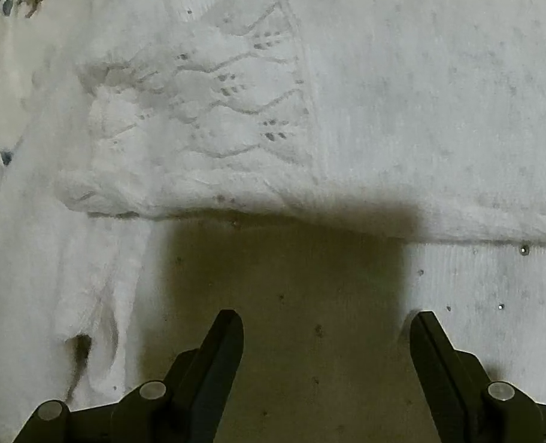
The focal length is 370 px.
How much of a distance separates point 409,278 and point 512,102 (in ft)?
0.22

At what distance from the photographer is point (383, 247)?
4.67 inches

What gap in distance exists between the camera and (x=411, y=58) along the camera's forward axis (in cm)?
10.3

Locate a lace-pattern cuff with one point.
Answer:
(208, 104)

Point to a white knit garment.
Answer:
(478,69)

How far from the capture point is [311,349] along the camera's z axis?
12.6cm

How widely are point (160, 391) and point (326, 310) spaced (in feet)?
0.22

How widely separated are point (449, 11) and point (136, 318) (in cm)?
17.4

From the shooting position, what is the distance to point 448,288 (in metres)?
0.11

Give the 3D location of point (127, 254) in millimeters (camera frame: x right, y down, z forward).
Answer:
(-67, 15, 160)

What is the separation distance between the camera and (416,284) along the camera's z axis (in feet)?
0.37

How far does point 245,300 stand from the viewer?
0.453 feet

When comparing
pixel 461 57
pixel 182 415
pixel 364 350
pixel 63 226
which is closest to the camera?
pixel 182 415

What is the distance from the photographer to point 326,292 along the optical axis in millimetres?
125

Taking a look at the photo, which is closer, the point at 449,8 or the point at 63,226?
the point at 449,8

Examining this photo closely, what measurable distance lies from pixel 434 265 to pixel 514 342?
4.0 cm

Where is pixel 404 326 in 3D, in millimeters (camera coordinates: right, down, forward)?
(43, 35, 114)

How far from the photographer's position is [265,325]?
13.4cm

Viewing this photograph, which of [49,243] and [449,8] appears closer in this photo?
[449,8]
